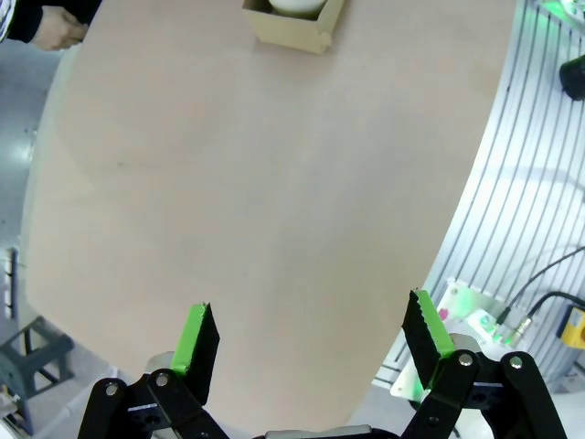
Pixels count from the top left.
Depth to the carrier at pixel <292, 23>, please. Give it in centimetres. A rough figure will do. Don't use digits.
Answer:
Thirty centimetres.
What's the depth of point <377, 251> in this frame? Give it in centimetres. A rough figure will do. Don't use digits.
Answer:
Thirty-nine centimetres.
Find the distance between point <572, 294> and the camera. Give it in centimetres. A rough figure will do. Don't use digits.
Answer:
Forty-nine centimetres.
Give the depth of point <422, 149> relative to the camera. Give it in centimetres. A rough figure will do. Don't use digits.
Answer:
Thirty-seven centimetres.
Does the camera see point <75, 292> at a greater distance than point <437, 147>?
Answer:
Yes.
